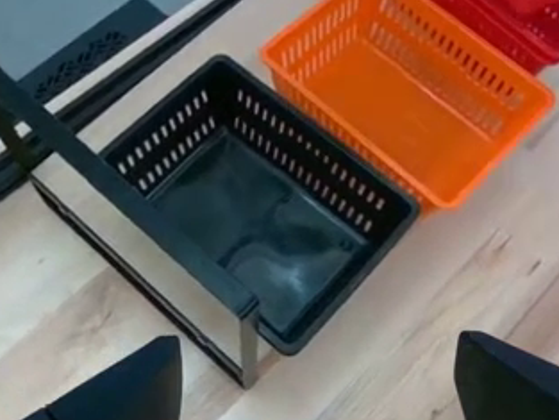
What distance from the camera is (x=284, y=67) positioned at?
393mm

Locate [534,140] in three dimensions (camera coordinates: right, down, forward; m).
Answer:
(0.204, -0.055, 0.473)

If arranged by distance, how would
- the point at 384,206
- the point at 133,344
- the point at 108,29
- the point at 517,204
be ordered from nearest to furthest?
the point at 384,206 → the point at 133,344 → the point at 517,204 → the point at 108,29

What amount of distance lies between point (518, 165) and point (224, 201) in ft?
0.790

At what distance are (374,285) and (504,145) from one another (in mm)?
129

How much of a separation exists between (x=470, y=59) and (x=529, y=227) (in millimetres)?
136

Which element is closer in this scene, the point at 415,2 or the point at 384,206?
the point at 384,206

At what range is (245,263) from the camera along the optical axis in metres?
0.365

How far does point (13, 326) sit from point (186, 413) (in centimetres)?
13.5

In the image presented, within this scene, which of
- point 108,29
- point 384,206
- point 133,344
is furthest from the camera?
point 108,29

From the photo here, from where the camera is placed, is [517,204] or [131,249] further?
[517,204]

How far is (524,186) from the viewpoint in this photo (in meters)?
0.455

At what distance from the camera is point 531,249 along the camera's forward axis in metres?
0.432

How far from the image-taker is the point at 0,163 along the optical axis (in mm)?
430

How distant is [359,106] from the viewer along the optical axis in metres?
0.432

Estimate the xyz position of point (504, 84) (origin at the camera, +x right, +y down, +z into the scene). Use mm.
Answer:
(145, -80, 383)

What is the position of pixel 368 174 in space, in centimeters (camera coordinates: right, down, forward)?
(5.1, -2.0, 33.5)

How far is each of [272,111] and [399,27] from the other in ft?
0.421

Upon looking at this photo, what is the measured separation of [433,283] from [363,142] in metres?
0.131

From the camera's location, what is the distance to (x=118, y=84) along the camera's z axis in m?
0.464

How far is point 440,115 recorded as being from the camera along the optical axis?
1.413 ft

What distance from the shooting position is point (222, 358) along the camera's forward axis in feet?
1.178
